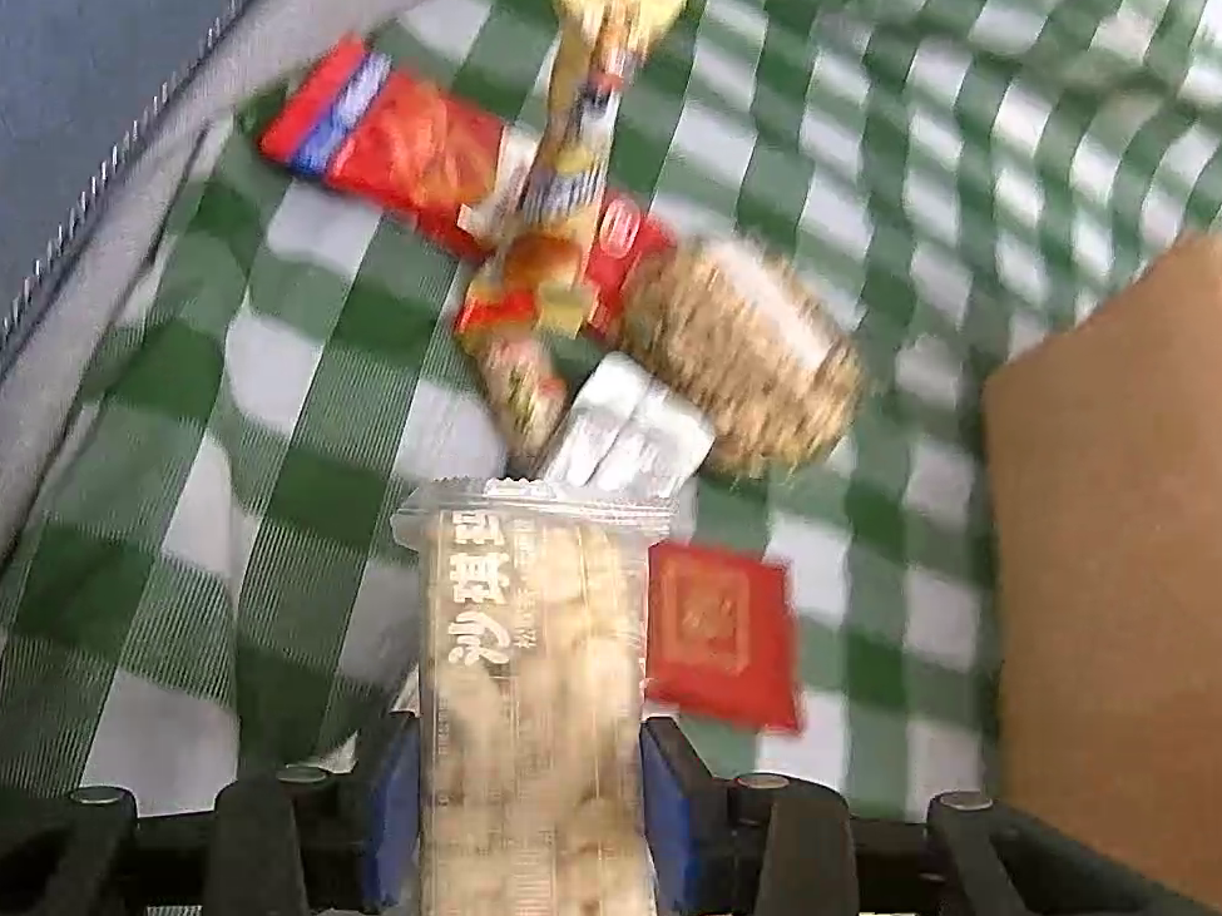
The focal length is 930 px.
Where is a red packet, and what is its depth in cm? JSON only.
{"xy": [423, 153], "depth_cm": 28.7}
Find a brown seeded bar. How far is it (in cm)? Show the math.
Position in the image: (748, 366)
Endpoints: (660, 248), (822, 460)
Span in pixels = sqrt((822 - 660)**2 + (460 - 248)**2) = 267 px
True span ~ 8.6 cm
Depth = focal length * true span / span in pixels = 930 * 8.6 / 267 = 30.0 cm
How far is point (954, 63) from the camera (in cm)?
44.3
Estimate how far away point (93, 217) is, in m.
0.224
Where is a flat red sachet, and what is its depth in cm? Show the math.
Position in the image: (723, 635)
Endpoints: (723, 722), (727, 548)
Span in pixels = sqrt((727 - 723)**2 + (722 - 548)**2) = 174 px
True span ~ 5.2 cm
Depth = focal length * true span / span in pixels = 930 * 5.2 / 174 = 27.8 cm
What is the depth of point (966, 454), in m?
0.356
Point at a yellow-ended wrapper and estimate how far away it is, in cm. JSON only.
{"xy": [585, 90], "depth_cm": 23.3}
